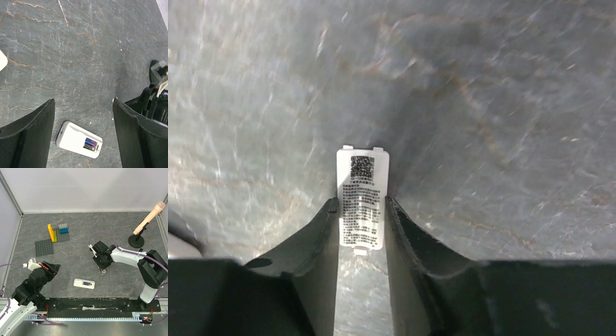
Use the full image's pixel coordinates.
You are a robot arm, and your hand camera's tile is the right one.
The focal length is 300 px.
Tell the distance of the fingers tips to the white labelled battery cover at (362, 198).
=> 0.3 cm
